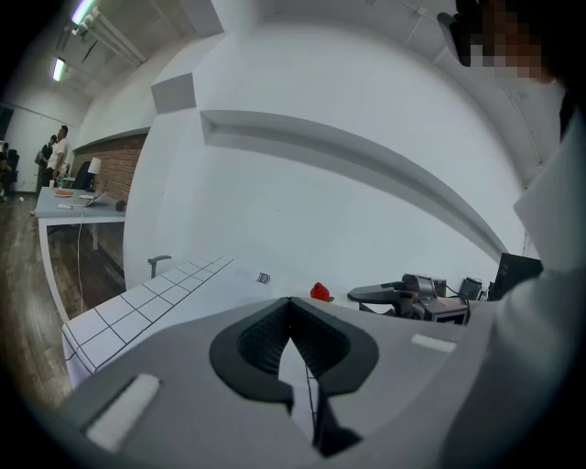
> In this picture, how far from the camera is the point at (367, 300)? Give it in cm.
Its depth is about 19.5 cm.
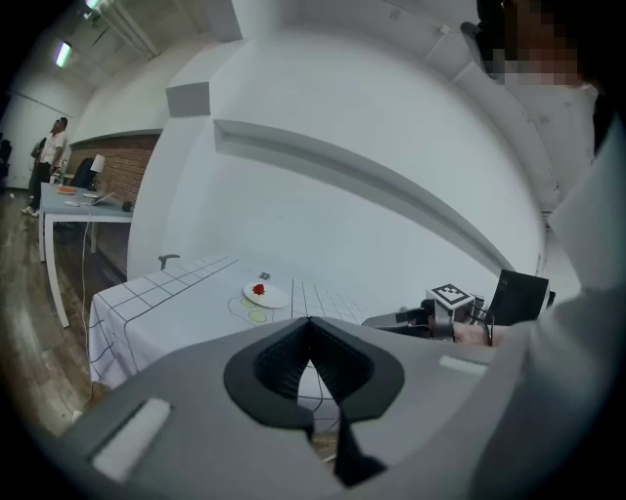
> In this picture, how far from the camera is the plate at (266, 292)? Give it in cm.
Its depth is about 44.9 cm.
